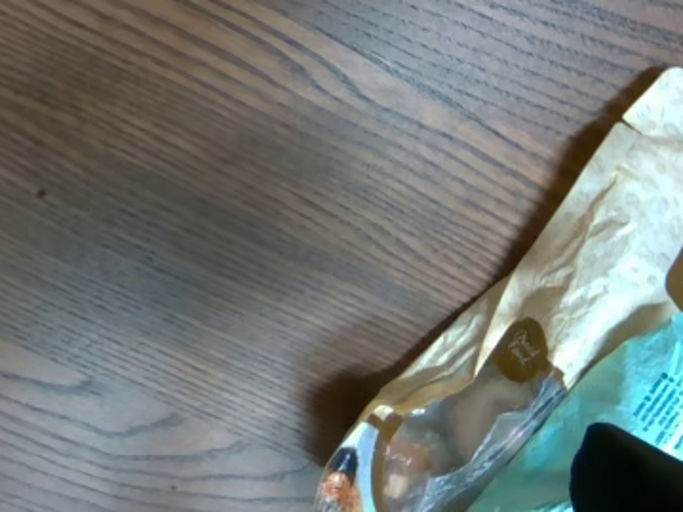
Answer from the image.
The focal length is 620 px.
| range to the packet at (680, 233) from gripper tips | 195 millimetres |
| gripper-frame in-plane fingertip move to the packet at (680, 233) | 146 millimetres right / 25 millimetres down |
